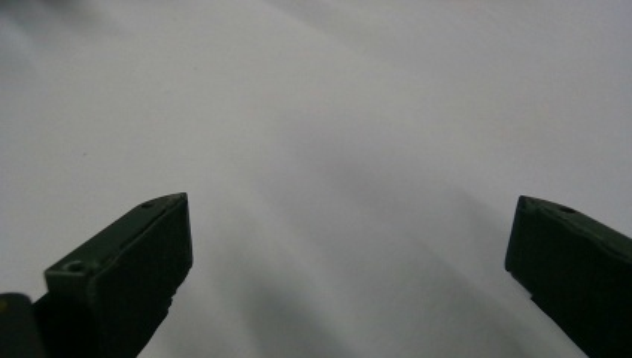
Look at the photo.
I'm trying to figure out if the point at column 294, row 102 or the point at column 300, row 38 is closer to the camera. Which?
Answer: The point at column 294, row 102 is in front.
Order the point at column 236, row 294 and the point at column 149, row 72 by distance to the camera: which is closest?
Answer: The point at column 236, row 294 is closer to the camera.
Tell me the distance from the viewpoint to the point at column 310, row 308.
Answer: Around 0.107 metres.
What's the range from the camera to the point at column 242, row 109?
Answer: It's 0.163 metres away.
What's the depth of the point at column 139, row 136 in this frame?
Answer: Around 0.158 metres.
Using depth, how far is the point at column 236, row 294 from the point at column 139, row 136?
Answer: Just about 0.097 metres.
